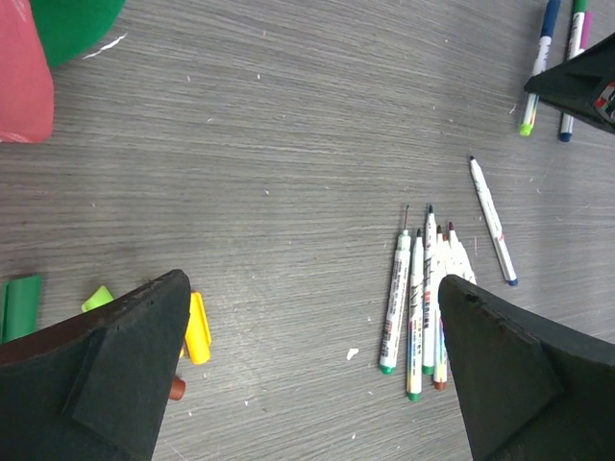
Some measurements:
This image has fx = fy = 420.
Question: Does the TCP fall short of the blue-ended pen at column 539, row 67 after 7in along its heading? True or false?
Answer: True

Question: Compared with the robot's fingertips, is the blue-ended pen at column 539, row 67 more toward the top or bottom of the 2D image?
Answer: Top

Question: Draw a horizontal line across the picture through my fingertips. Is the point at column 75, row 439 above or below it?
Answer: Below

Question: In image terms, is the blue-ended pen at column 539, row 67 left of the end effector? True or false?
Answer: False

